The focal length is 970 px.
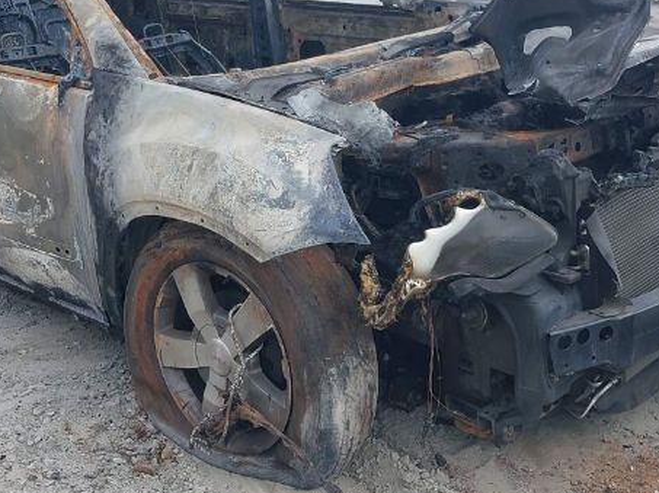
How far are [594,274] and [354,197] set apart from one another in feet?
2.41

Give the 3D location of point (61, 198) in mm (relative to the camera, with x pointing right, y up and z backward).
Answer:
(-940, 168, -3366)

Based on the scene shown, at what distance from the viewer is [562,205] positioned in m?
2.77

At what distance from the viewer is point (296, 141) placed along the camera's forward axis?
268 cm

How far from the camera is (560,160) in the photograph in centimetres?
272

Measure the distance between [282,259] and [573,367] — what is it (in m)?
0.86

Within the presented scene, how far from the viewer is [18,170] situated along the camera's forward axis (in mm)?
3496

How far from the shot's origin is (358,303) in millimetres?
2795

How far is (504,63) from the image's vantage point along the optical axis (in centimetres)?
359

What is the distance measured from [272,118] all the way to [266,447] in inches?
42.0

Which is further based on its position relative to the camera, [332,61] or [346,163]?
[332,61]

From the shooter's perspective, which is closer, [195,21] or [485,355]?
[485,355]

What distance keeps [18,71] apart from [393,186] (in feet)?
4.98

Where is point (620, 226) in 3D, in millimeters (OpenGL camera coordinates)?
(892, 65, -3033)

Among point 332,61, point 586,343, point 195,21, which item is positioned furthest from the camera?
point 195,21

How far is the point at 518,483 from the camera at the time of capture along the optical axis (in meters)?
3.20

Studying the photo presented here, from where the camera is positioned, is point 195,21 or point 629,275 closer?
point 629,275

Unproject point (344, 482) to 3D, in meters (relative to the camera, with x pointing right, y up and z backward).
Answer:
(0.04, -0.76, -3.19)

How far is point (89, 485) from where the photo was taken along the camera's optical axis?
10.2ft

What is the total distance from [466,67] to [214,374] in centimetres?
142

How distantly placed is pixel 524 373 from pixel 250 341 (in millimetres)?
811

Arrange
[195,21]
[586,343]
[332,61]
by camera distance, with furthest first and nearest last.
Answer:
[195,21] > [332,61] > [586,343]

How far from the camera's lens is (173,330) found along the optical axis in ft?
10.7
